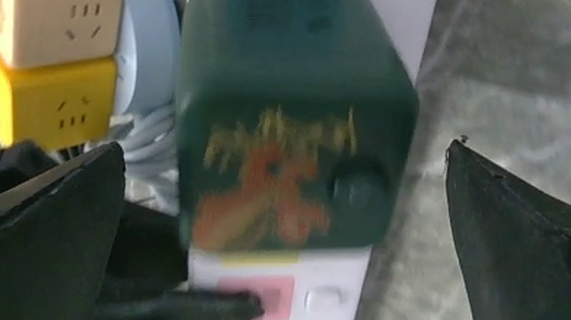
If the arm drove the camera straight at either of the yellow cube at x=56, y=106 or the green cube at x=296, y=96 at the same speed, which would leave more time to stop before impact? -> the yellow cube
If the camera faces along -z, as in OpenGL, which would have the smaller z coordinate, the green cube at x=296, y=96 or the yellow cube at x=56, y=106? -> the yellow cube
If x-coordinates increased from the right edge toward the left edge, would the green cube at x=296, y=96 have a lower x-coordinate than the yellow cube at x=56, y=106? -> yes
